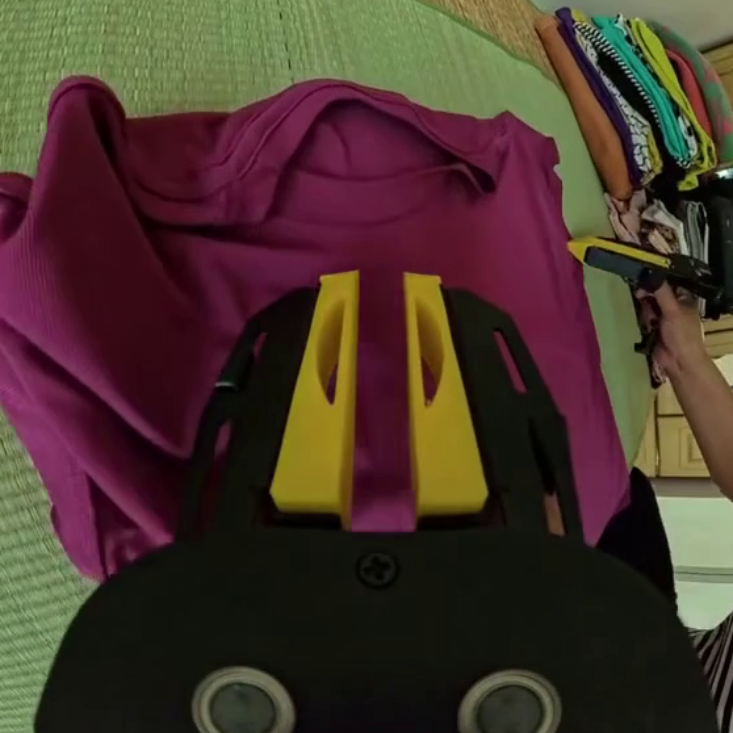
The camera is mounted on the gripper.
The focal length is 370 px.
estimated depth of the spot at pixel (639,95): 498 millimetres.
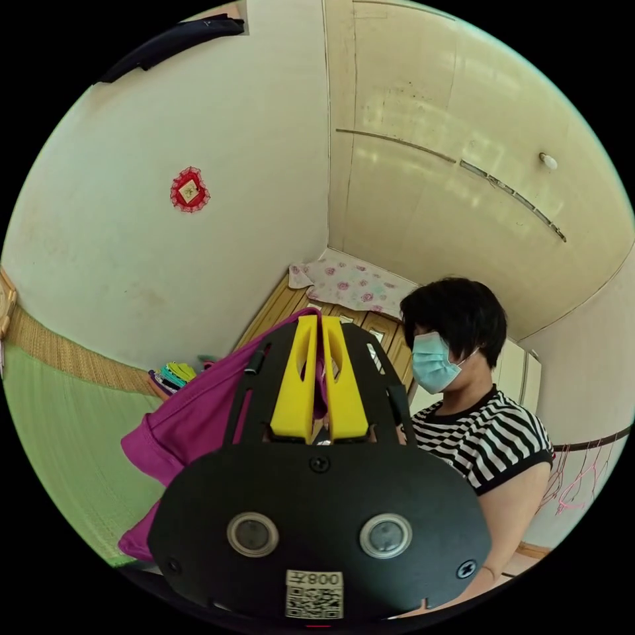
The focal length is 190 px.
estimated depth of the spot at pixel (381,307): 2296 millimetres.
